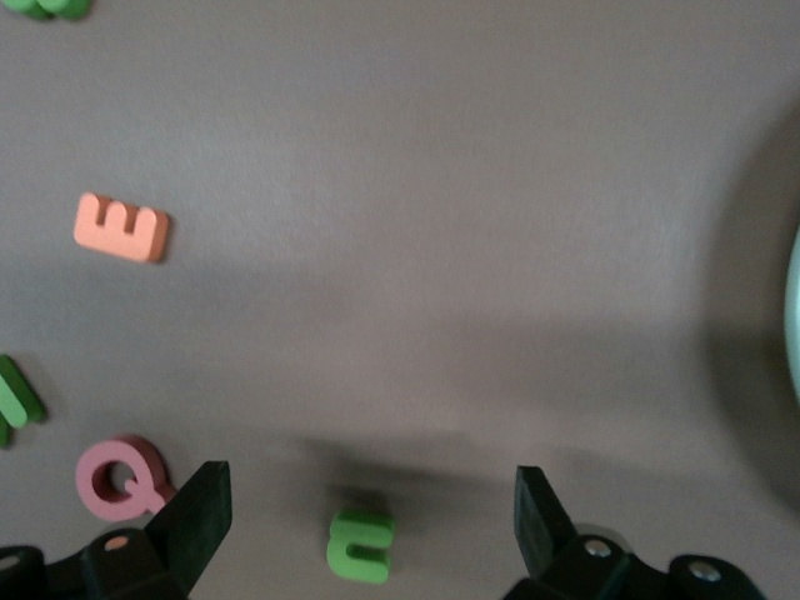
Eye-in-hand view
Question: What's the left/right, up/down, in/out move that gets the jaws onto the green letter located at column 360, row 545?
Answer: 7 millimeters to the left / 33 millimeters down / 21 millimeters forward

